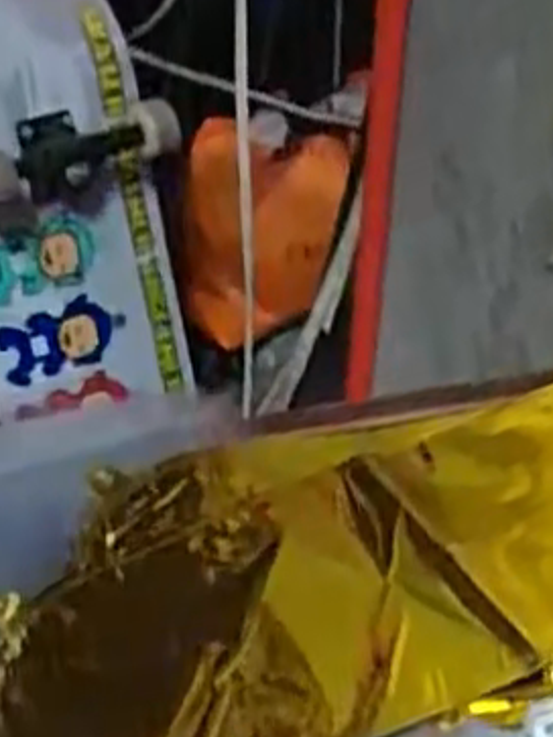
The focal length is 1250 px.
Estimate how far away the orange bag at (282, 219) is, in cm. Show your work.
Opposite edges: (229, 117), (229, 351)
Real size ≈ 27.8 cm
Apparent size = 351 - 117 = 234 px
Depth = focal length * real size / apparent size = 1250 * 27.8 / 234 = 148.5 cm
